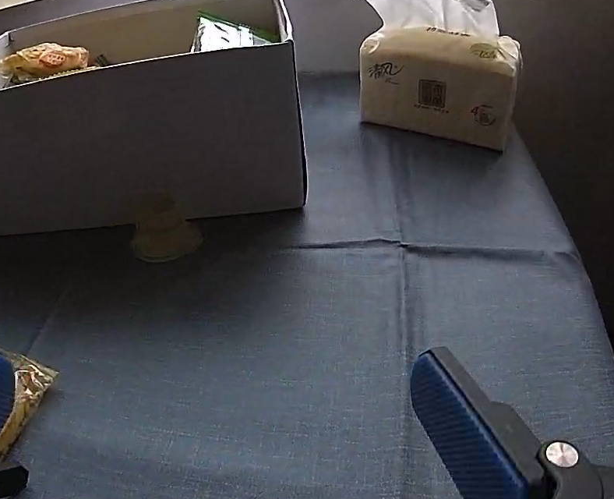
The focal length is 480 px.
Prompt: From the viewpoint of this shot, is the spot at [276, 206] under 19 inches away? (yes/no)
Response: Yes

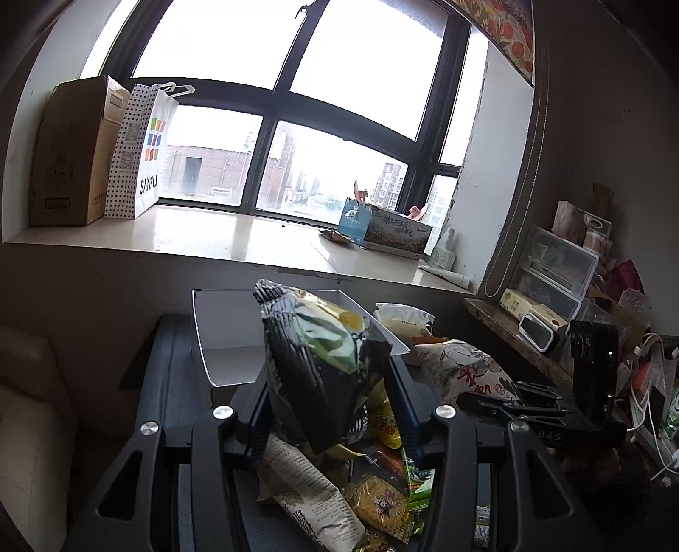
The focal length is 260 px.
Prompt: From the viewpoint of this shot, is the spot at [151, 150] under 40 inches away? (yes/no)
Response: Yes

